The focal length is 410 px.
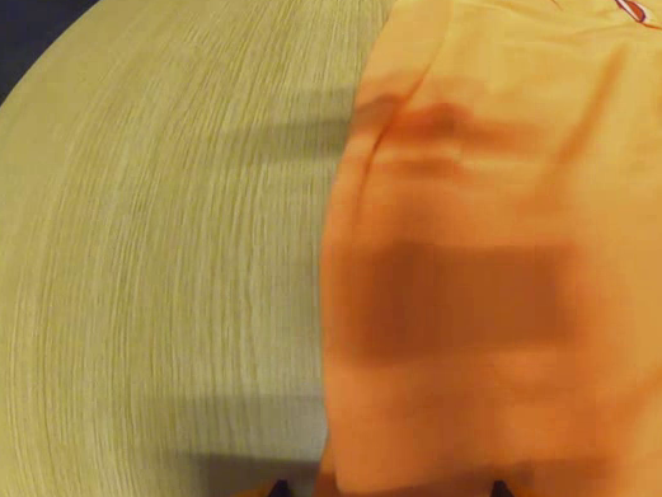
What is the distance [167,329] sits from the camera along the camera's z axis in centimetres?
15.2

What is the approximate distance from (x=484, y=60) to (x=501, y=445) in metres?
0.202

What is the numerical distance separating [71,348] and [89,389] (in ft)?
0.079

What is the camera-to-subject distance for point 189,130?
7.60 inches

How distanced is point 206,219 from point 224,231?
12mm

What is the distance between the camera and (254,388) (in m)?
0.139

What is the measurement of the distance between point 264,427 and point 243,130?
14.8 cm

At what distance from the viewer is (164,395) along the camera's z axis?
142 mm

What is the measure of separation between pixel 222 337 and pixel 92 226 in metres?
0.102

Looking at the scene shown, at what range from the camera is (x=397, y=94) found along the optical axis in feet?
0.585

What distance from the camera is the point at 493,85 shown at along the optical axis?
0.568 feet

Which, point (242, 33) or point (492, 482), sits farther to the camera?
point (242, 33)

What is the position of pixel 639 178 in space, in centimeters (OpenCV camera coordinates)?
(13.6, -4.5, 14.5)

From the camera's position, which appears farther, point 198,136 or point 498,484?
point 198,136

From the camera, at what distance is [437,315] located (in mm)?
139

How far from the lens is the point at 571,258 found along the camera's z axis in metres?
0.140

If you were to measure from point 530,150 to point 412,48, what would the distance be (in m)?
0.089

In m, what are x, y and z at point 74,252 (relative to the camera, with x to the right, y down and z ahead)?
(-0.131, -0.005, 0.178)

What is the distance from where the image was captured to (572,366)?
0.405 ft

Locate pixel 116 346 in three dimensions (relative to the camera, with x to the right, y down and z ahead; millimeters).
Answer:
(-95, 42, 154)
